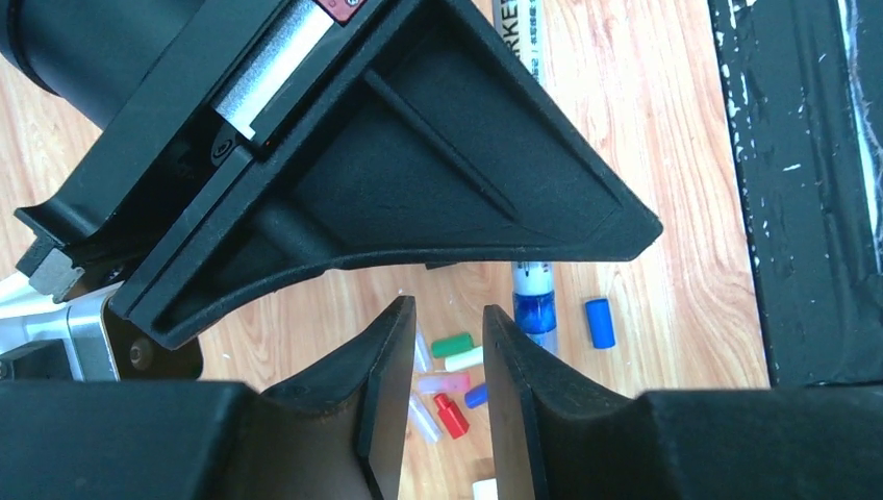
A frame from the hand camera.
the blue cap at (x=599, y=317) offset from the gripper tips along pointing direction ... 3.1 in.
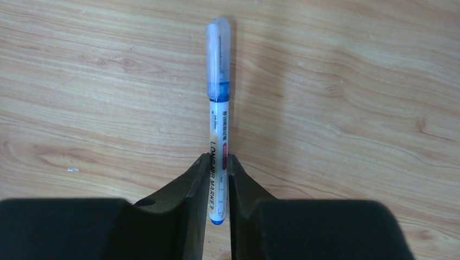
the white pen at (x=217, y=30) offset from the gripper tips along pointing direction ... 1.5 in.
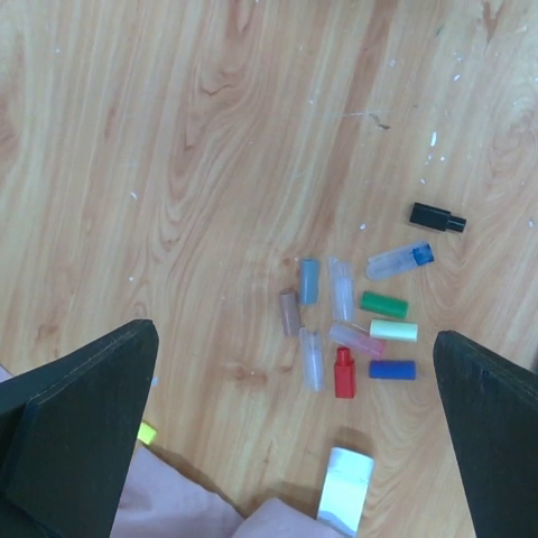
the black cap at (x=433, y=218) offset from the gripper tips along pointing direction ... 5.5 in.
